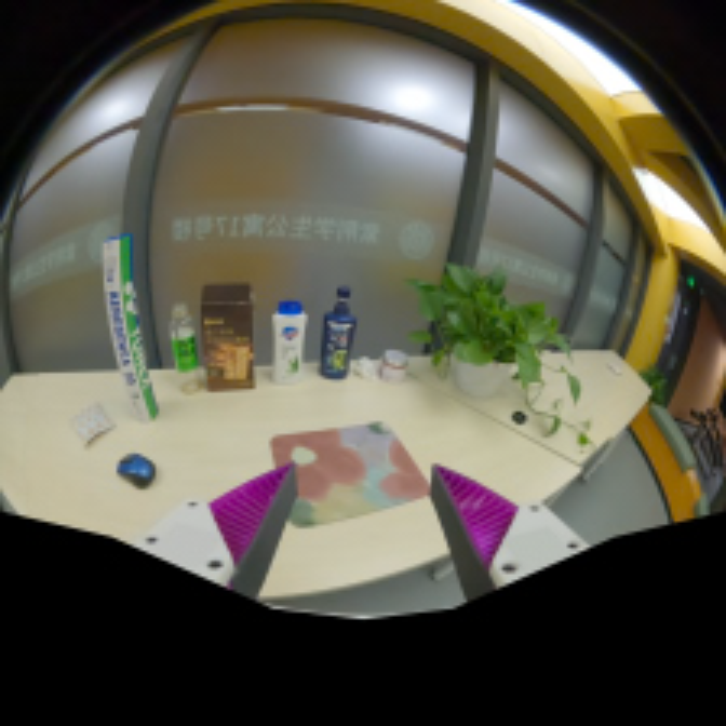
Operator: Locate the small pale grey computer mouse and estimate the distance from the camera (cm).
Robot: Not visible
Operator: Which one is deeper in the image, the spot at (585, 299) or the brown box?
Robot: The spot at (585, 299)
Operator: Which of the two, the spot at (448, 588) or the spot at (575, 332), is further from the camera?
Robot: The spot at (575, 332)
